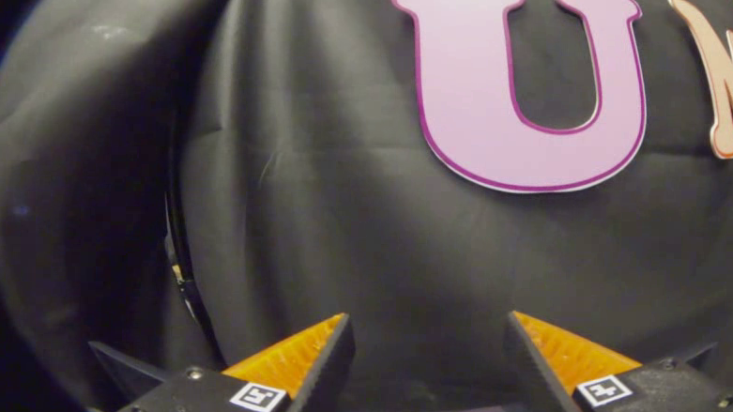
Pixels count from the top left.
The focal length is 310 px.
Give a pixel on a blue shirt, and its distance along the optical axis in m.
I can't answer that: there isn't a blue shirt in the photo.
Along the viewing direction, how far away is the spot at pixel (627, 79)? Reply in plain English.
The z-distance from the camera to the spot at pixel (627, 79) is 0.223 metres.
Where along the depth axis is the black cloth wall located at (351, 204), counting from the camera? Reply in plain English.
The image puts the black cloth wall located at (351, 204) at a depth of 0.330 metres.
